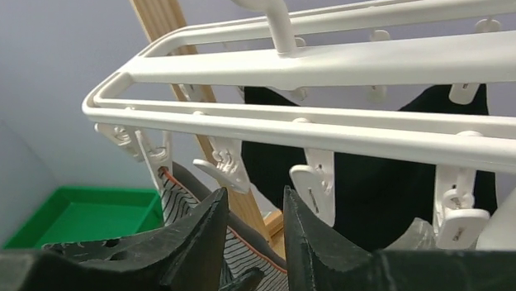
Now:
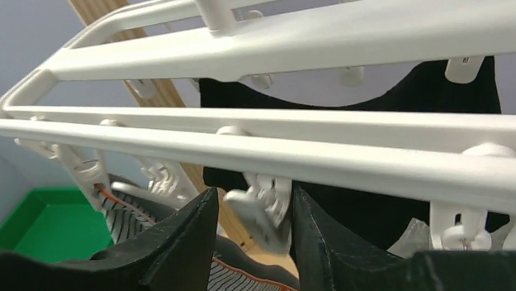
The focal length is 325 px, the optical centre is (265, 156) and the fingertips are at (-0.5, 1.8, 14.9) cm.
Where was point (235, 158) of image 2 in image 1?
[305, 137]
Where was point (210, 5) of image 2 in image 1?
[281, 35]
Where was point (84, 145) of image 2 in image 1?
[175, 131]
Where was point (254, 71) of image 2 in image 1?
[309, 84]
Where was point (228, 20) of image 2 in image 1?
[292, 46]
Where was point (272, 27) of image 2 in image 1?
[326, 54]
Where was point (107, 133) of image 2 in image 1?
[198, 120]
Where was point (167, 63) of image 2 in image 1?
[237, 74]
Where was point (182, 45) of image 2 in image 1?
[251, 61]
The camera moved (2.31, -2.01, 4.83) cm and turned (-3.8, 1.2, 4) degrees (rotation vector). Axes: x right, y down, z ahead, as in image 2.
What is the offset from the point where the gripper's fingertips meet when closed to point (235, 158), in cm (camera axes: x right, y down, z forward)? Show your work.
Same point in image 1: (305, 137)
Lens distortion: small
Without the rotation = (305, 137) rotated by (3.8, -1.2, -4) degrees = (296, 113)
Shift in x = 296 - 235 = 61 px
Pixels from centre = 296 - 265 = 31 px
Depth = (focal length × move right - pixels from centre × move ahead) / shift = (325 × 2.31 - 31 × 4.83) / 61 = (750.75 - 149.73) / 61 = 601.02 / 61 = 9.9 cm
Right of the camera = (x - centre x) × depth / focal length = (235 - 265) × 9.9 / 325 = -0.9 cm
Down from the camera = (y - centre y) × depth / focal length = (158 - 156) × 9.9 / 325 = 0.1 cm
Offset = (right, down, depth) - fingertips = (-0.9, 0.1, 9.9) - (-0.5, 1.8, 14.9) = (-0.4, -1.7, -5.0) cm
If I closed now, would that point be between the fingertips? no
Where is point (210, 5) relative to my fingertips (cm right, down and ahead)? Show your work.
Same point in image 1: (281, 35)
Lens distortion: small
Without the rotation = (281, 35) rotated by (3.8, -1.2, -4) degrees = (265, 9)
Shift in x = 265 - 210 = 55 px
Pixels from centre = 265 - 265 = 0 px
Depth = (focal length × move right - pixels from centre × move ahead) / shift = (325 × 2.31 - 0 × 4.83) / 55 = (750.75 - 0) / 55 = 750.75 / 55 = 13.7 cm
Right of the camera = (x - centre x) × depth / focal length = (210 - 265) × 13.7 / 325 = -2.3 cm
Down from the camera = (y - centre y) × depth / focal length = (5 - 156) × 13.7 / 325 = -6.4 cm
Offset = (right, down, depth) - fingertips = (-2.3, -6.4, 13.7) - (-0.5, 1.8, 14.9) = (-1.8, -8.2, -1.2) cm
If I closed now, would that point be between the fingertips? no
